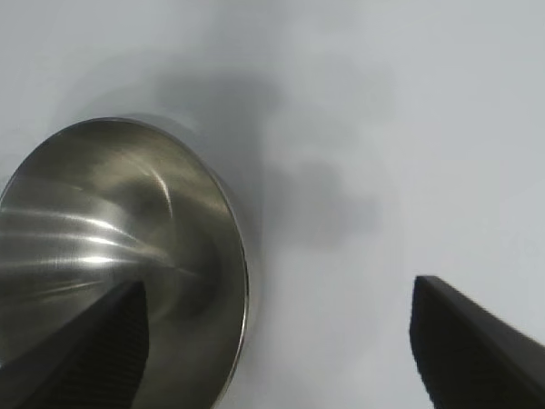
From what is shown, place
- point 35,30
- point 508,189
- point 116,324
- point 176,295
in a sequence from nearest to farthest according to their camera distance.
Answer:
point 116,324 < point 508,189 < point 176,295 < point 35,30

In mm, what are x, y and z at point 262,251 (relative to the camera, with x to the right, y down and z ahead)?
(-7, 34, 338)

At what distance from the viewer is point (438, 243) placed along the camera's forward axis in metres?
0.30

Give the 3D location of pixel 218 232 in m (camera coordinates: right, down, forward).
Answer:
(-0.040, 0.020, 0.343)

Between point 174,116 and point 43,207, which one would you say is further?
point 174,116

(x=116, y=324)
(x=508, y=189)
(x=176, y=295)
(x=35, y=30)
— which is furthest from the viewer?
(x=35, y=30)

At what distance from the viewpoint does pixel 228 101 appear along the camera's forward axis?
14.12 inches

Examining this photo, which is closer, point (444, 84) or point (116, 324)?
point (116, 324)

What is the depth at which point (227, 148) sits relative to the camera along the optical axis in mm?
355

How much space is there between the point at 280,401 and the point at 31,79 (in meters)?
0.35

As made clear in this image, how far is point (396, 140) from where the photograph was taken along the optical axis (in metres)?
0.32

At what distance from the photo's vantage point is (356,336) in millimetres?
311

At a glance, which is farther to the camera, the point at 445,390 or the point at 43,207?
the point at 43,207

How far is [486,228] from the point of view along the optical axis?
0.29 metres

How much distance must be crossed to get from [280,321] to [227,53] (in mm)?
207

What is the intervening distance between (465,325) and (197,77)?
0.32 m

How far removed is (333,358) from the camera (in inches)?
12.35

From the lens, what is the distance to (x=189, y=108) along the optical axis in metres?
0.37

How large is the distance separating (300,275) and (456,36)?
0.19 meters

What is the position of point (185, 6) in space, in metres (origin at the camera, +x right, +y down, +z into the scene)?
(-0.071, -0.162, 0.380)

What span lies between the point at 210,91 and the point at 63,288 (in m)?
0.18

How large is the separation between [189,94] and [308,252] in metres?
0.16

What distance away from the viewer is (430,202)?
0.30 meters
